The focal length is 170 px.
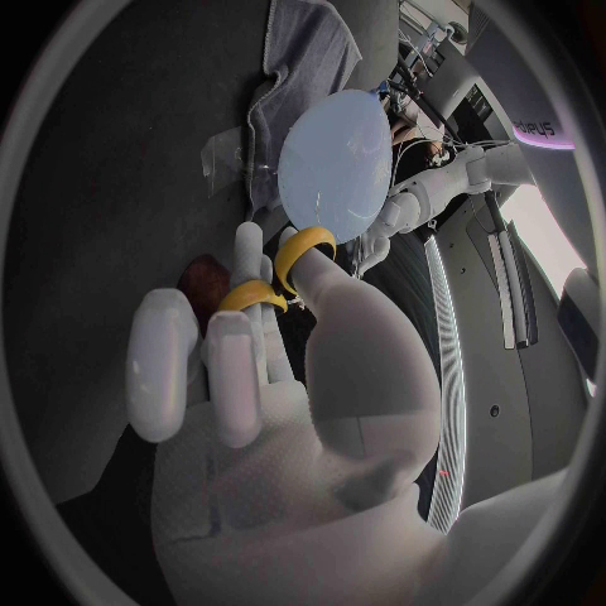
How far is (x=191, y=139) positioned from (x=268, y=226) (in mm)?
306

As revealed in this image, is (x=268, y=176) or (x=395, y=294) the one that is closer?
(x=268, y=176)

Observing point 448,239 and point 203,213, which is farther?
point 448,239

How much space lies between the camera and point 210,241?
0.222 m

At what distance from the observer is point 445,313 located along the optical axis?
1.388 meters

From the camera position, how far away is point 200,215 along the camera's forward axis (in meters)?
0.175

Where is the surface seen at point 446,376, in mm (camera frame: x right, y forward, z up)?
(1275, 1085, -516)

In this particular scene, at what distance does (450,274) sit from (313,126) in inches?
88.71

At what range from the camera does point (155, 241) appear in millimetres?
133

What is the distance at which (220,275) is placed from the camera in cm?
21.8

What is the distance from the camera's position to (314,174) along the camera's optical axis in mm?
187

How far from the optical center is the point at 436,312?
4.922 feet

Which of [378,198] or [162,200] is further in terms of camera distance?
[378,198]

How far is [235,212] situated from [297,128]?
136 mm

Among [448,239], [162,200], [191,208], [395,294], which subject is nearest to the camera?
[162,200]

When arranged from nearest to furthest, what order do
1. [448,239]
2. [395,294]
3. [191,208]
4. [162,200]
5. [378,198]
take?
[162,200] → [191,208] → [378,198] → [395,294] → [448,239]

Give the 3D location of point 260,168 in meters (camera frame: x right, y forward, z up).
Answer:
(-0.050, 0.197, 0.143)

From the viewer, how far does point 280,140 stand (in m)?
0.218

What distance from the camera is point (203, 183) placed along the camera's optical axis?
0.152 m

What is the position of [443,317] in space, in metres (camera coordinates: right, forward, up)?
(1.510, 1.386, -0.127)

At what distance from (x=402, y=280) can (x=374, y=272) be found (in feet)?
1.297

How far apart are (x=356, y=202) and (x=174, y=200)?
21.5cm

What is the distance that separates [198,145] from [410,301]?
5.382 feet
